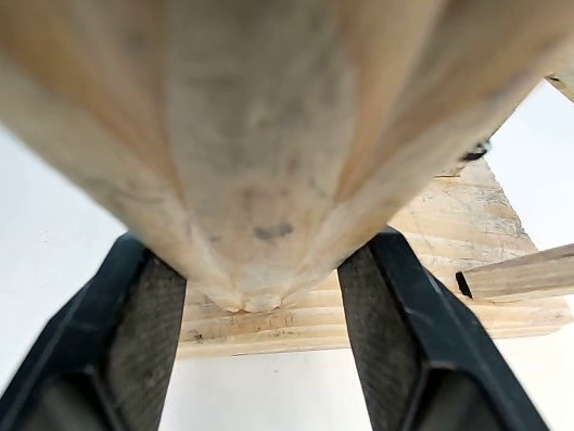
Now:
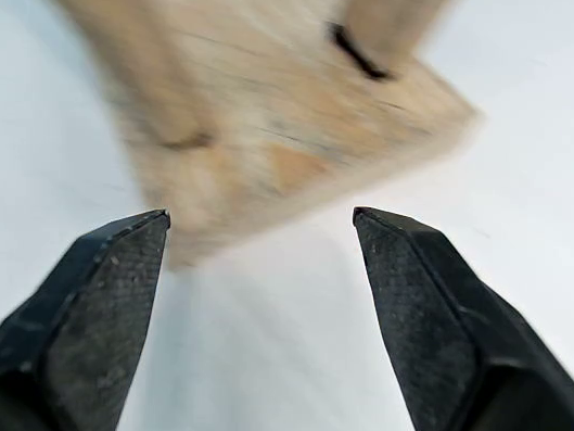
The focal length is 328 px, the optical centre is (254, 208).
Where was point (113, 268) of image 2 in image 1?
on the gripper
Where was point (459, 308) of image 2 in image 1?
on the gripper
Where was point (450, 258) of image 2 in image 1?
on the gripper
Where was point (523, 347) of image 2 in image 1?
on the gripper
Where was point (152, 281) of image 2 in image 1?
on the gripper
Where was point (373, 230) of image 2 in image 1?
on the gripper
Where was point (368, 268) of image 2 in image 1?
on the gripper
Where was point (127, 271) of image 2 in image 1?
on the gripper
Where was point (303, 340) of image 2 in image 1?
out of view
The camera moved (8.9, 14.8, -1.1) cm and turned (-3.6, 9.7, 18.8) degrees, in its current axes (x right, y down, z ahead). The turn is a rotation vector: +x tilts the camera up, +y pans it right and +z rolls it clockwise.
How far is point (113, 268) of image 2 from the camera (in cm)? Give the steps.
Match in image 1: it moves with the camera, so can't triangulate
Depth ≈ 6.6 cm
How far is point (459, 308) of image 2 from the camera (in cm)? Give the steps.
Match in image 1: it moves with the camera, so can't triangulate
Depth ≈ 5.5 cm
